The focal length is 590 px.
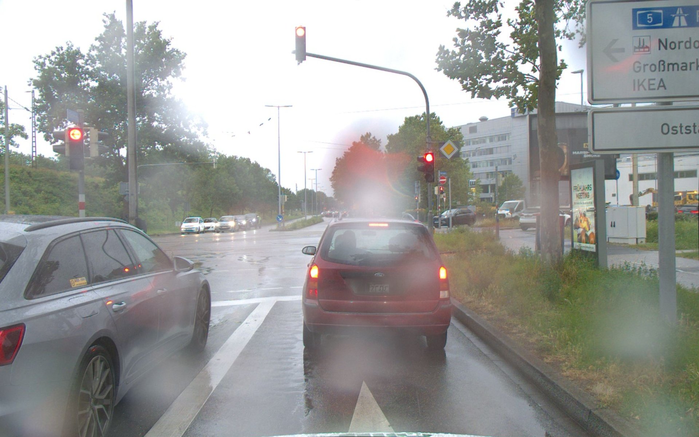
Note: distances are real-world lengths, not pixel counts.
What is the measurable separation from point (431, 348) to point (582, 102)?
332 cm

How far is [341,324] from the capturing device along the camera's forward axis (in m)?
6.06

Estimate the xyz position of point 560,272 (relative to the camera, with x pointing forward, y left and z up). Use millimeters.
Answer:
(8801, -3071, -815)

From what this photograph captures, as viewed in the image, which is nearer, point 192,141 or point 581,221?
point 581,221

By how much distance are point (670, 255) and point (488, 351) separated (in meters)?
12.3

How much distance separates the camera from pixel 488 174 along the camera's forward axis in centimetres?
724

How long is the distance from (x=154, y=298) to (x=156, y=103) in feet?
206

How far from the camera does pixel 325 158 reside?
6.03 m

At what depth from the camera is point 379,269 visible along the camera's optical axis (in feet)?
19.9

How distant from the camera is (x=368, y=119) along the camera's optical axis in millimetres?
16888

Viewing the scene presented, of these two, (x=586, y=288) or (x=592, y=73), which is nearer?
(x=592, y=73)

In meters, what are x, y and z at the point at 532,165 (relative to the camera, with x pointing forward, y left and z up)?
(7.15, -2.16, 0.57)

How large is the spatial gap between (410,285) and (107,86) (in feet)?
199

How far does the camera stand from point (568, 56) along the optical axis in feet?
22.6

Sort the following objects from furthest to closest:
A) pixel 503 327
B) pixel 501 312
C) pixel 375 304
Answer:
pixel 501 312 > pixel 503 327 > pixel 375 304

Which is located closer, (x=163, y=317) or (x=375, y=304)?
(x=163, y=317)

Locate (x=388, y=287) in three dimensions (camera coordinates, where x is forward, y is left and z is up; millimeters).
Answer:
(6078, -341, -710)

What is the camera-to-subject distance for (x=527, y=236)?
23.4 ft

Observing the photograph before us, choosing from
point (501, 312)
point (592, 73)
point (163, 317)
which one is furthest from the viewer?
point (501, 312)

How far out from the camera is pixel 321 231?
20.2ft

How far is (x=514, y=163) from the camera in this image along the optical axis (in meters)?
7.18

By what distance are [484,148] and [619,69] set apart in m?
1.73

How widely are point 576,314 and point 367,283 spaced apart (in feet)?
9.79
